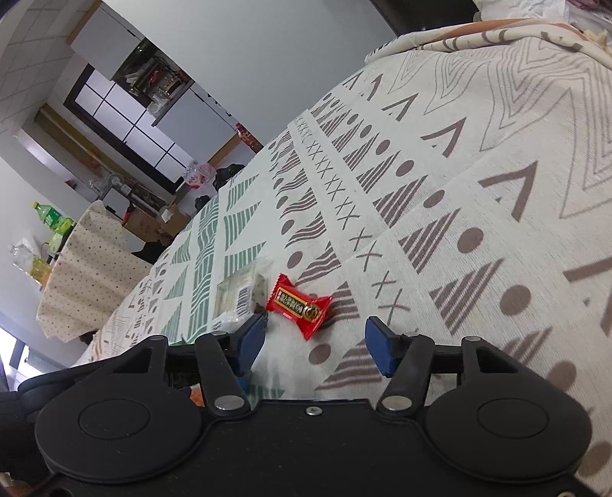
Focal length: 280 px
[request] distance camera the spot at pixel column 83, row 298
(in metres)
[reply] Depth: 0.718m.
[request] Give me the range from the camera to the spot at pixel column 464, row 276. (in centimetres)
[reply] The depth is 13.8cm.
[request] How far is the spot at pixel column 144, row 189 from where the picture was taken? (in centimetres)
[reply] I'd estimate 279.1cm.
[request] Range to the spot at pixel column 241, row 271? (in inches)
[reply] Roughly 10.2in.
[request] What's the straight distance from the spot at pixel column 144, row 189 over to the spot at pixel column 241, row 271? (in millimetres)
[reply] roughly 3226mm
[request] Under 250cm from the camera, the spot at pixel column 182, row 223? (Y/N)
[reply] Y.
